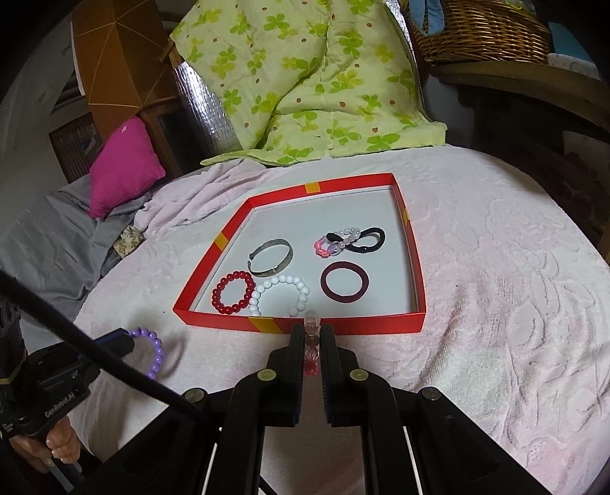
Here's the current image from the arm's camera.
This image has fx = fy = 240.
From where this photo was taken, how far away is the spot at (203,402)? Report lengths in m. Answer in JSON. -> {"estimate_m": 0.063}
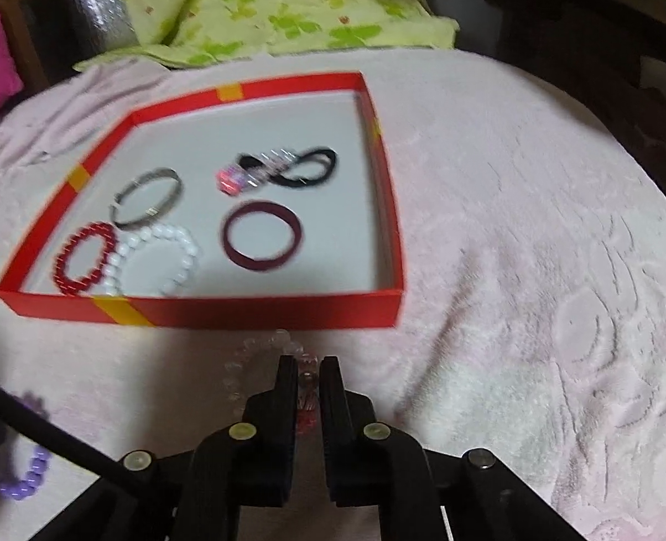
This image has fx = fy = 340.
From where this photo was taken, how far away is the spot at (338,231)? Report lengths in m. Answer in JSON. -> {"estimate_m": 0.195}
